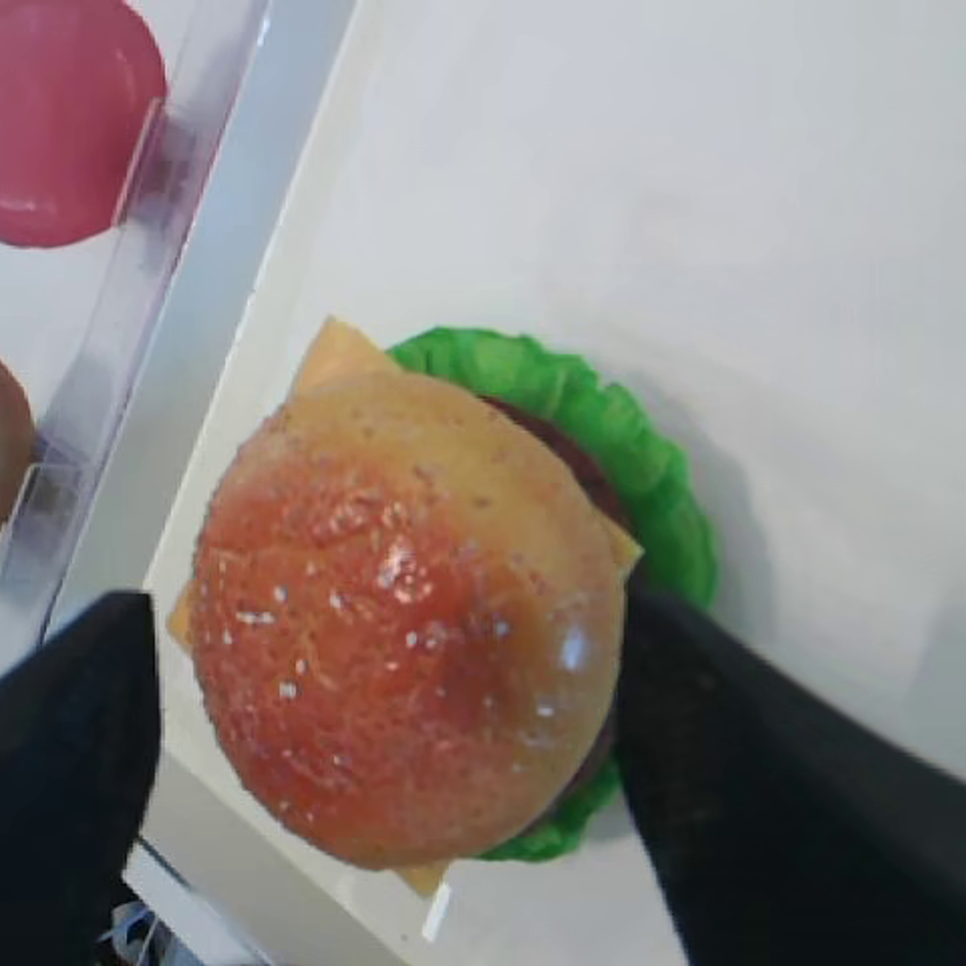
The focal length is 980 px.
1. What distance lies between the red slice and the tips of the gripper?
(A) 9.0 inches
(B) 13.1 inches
A
